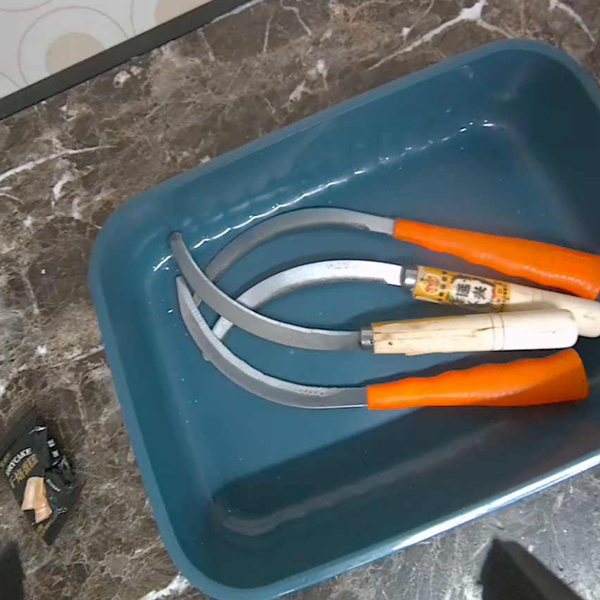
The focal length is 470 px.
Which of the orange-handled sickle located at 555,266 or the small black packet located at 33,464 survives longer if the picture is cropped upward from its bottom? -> the orange-handled sickle
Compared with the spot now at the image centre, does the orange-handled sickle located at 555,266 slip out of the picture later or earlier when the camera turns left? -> earlier
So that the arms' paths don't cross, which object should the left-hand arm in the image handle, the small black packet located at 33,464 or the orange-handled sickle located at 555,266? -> the small black packet
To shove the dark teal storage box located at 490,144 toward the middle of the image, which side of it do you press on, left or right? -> right
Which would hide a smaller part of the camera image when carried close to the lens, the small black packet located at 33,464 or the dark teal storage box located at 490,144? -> the small black packet
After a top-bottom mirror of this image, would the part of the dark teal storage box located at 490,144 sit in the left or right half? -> right
